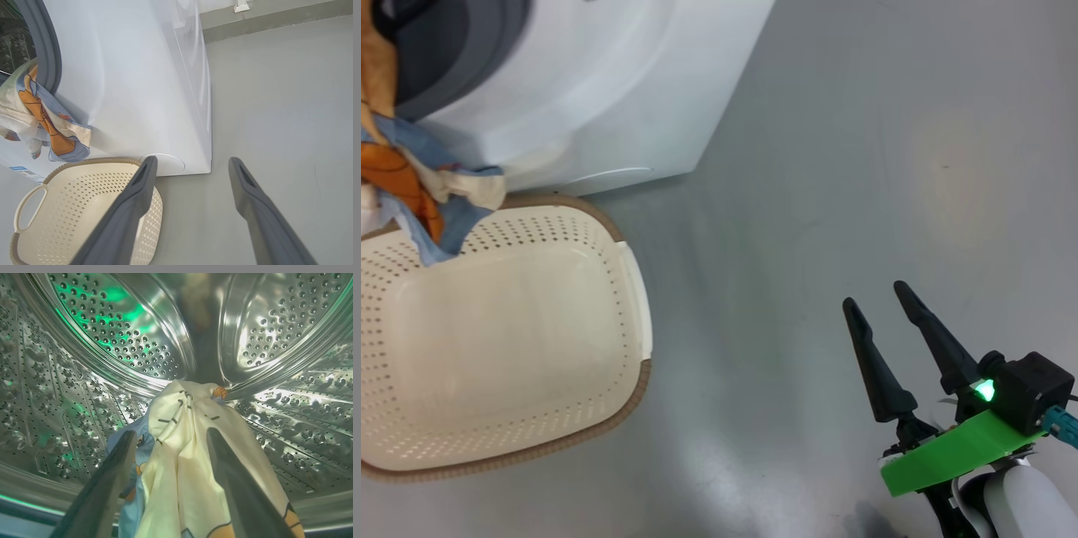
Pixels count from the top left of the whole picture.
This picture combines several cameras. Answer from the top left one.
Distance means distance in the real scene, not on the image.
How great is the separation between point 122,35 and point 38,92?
189mm

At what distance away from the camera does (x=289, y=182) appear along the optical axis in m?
0.375

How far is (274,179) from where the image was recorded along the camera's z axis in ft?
1.275

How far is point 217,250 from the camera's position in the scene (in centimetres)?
34.6

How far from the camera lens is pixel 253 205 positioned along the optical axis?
6.9 cm

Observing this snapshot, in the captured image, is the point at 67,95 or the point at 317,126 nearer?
the point at 67,95

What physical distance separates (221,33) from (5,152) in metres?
0.878

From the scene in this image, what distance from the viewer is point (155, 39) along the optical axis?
0.656 feet

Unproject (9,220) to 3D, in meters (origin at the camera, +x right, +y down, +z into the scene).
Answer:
(-0.540, 0.286, 0.583)

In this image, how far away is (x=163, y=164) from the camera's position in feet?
1.388

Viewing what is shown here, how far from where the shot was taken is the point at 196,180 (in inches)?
17.76

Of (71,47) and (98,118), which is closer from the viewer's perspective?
(71,47)

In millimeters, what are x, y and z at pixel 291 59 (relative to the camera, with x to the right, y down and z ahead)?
(408, -259, 606)

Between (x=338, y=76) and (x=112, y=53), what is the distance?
0.630 meters

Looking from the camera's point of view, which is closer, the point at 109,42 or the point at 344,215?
the point at 109,42

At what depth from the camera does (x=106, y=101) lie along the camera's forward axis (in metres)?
0.282

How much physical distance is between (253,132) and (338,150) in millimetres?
190

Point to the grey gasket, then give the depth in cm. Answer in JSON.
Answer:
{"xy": [49, 55], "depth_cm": 24.9}
